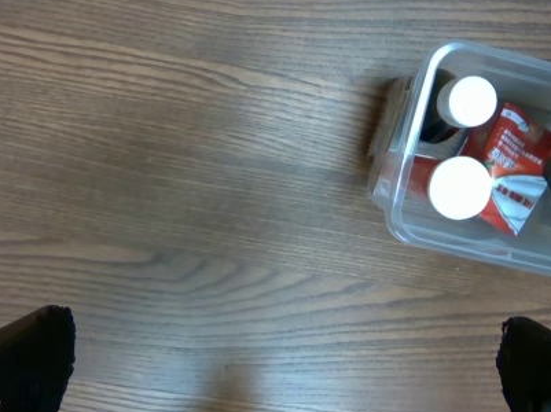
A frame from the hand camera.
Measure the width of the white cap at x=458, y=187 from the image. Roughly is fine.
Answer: 35 millimetres.
